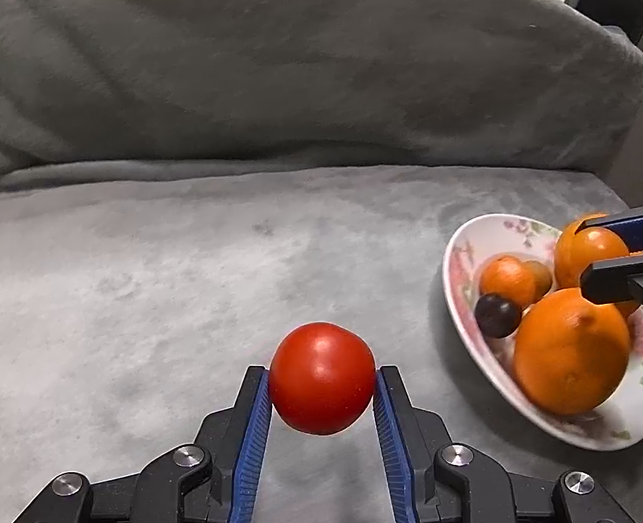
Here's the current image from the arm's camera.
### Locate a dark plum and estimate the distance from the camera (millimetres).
(496,315), 203 mm

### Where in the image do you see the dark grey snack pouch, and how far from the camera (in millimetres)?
I'd need a view that shows the dark grey snack pouch, and this one doesn't.

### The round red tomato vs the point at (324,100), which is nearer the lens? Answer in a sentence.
Of the round red tomato and the point at (324,100), the shallower in depth is the round red tomato.

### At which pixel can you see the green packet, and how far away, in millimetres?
I can't answer that: there isn't a green packet in the photo.

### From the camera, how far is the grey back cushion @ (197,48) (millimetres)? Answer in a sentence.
The depth of the grey back cushion @ (197,48) is 216 mm.

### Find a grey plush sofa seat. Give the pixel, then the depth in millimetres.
(65,310), 182 mm

